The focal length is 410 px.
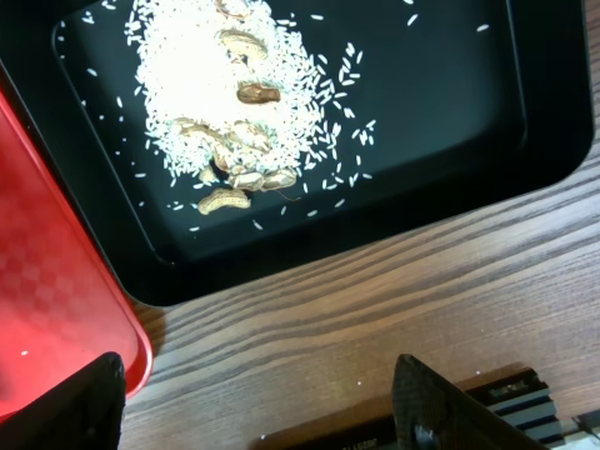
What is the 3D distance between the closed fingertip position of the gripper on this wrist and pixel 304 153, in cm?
17.4

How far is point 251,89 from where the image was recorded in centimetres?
22.8

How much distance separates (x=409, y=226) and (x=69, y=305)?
0.784 feet

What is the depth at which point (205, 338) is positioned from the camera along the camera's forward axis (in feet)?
0.968

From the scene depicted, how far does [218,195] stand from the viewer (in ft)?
0.829

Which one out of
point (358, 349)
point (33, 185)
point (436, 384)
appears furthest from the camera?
point (358, 349)

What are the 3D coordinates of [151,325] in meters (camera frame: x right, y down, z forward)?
(-0.109, 0.074, 0.290)

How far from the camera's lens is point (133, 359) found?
11.65 inches

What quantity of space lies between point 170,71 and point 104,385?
195 mm

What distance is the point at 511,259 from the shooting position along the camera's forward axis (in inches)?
11.22

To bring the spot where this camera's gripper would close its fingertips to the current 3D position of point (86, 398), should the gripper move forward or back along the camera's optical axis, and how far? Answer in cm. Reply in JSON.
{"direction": "back", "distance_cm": 2.4}

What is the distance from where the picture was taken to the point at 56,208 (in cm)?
25.2

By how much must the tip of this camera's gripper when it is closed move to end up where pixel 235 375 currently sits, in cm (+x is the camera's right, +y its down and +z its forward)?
(-3.9, 8.1, 21.3)

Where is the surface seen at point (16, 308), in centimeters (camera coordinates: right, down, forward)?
(-20.8, 6.1, 27.7)

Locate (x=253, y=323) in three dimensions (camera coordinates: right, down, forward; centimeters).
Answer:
(-3.4, 7.1, 29.3)

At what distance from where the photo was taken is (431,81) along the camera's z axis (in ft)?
0.786

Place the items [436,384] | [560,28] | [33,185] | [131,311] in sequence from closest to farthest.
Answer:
[436,384] < [560,28] < [33,185] < [131,311]

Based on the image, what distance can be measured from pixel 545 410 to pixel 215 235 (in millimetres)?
274

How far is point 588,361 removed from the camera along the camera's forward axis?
1.041 feet

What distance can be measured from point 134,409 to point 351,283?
20.4 centimetres

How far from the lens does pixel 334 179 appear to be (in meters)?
0.256

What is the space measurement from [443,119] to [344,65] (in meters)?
0.067

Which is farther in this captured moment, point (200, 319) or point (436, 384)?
point (200, 319)

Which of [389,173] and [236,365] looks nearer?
[389,173]

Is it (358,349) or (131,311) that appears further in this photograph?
(358,349)

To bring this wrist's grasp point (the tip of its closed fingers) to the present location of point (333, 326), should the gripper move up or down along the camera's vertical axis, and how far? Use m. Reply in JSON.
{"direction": "down", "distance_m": 0.039}

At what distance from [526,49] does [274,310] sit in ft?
0.716
